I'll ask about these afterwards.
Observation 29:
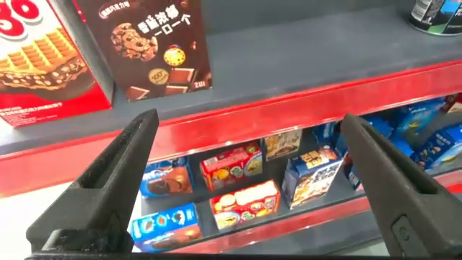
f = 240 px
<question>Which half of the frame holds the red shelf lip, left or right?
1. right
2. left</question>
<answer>2</answer>
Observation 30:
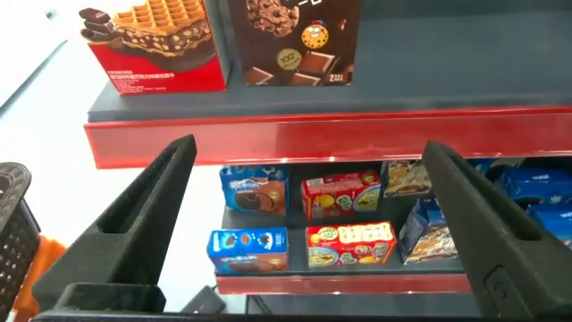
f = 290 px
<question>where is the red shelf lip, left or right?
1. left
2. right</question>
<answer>2</answer>
